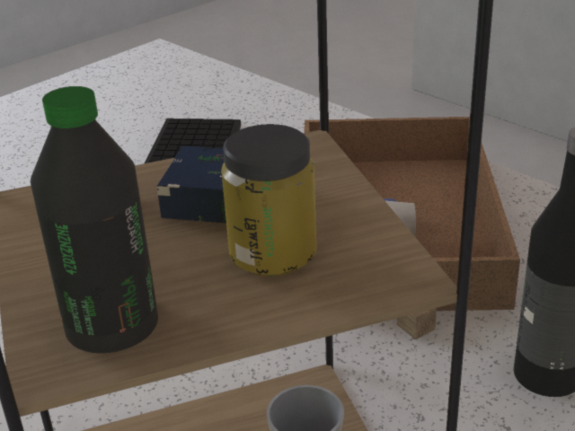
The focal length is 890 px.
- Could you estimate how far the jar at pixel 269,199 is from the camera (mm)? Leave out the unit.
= 609
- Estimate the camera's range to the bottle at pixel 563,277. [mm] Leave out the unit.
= 869
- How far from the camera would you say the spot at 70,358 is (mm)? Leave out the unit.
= 585
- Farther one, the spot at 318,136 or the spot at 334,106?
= spot at 334,106
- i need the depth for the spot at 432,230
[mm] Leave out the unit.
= 1231
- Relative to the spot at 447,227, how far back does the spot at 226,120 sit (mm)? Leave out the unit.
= 277
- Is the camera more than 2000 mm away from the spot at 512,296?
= No
